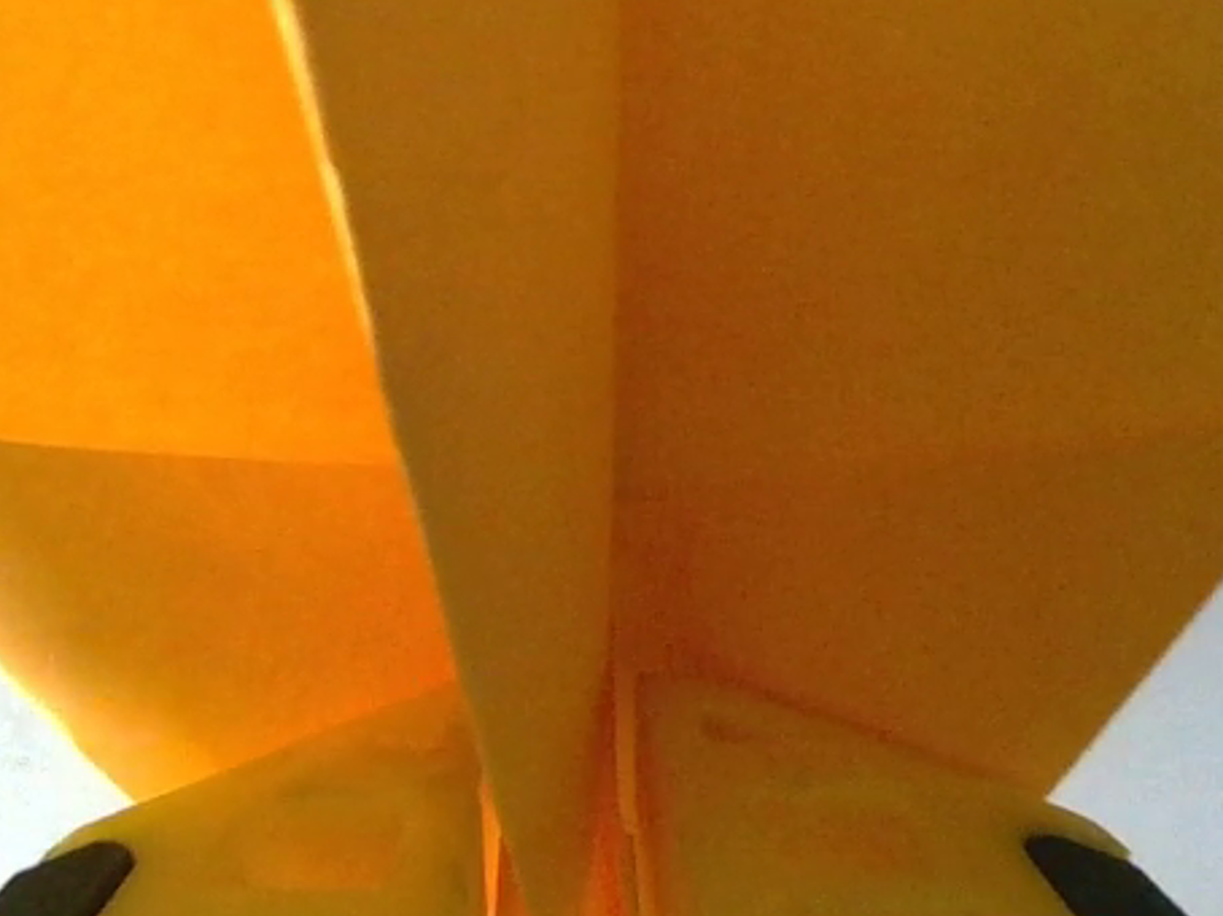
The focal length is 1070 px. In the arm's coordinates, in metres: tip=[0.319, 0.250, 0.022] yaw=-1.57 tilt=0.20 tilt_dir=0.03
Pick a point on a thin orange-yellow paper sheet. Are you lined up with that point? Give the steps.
Thin orange-yellow paper sheet: pixel (771, 289)
Going straight down, the gripper lands at: (568, 663)
Offset right in the image ≈ 0.016 m
Offset up in the image ≈ 0.039 m
Image right, in the arm's axes = (cos(yaw), sin(yaw)) = (cos(-1.57), sin(-1.57)) = (0.001, -1.000)
Image up, in the arm's axes = (-sin(yaw), cos(yaw)) = (1.000, 0.001)
Move = offset right × image right + offset up × image up = 0.016 × (0.001, -1.000) + 0.039 × (1.000, 0.001) = (0.039, -0.016) m
Target = tip + move = (0.319, 0.250) + (0.039, -0.016) = (0.358, 0.234) m
Distance to move = √(0.039² + (-0.016)²) = 0.042 m
Lined up (within 0.02 m)? 0.042 ≥ 0.02, so no
